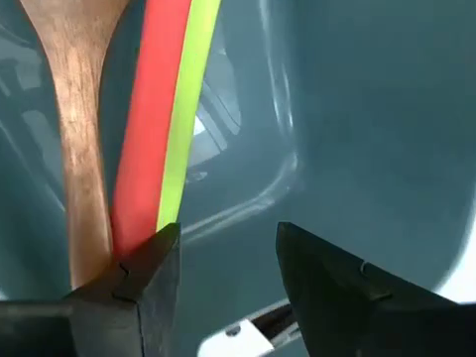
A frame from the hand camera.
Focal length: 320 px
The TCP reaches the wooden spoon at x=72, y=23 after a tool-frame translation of 44 millimeters left, 65 millimeters up and 2 millimeters back.
